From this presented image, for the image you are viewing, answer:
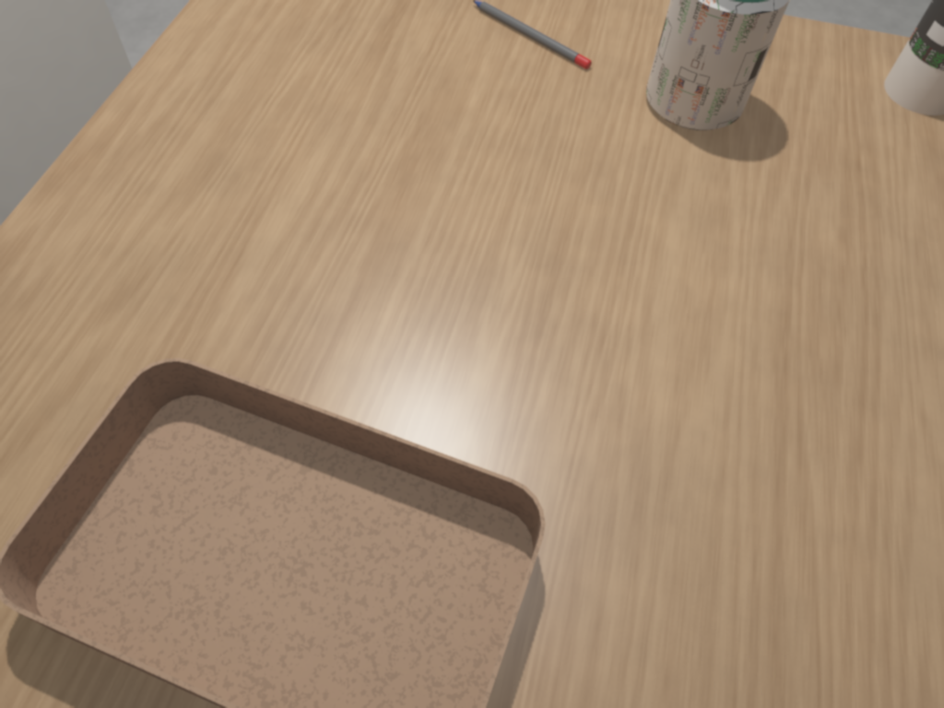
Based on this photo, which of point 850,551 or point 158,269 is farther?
point 158,269

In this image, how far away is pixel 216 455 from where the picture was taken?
41.8 cm

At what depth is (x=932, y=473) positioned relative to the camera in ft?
1.418

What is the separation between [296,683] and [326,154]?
14.69 inches

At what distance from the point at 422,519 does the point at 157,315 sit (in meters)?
0.221

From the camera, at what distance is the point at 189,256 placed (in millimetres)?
500

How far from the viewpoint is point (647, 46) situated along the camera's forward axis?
65.0 cm

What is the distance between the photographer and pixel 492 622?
374 millimetres

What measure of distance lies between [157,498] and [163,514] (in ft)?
0.036

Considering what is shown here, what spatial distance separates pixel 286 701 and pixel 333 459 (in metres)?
0.126

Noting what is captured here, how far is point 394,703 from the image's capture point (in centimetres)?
35.2

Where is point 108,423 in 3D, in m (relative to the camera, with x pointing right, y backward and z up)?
(-0.193, -0.391, -0.037)

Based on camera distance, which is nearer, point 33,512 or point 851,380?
point 33,512

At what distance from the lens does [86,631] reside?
0.364 meters

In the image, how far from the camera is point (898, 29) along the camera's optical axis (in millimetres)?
1840

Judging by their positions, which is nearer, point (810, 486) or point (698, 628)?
point (698, 628)

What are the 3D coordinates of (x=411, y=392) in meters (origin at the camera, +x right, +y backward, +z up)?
(-0.037, -0.449, -0.023)
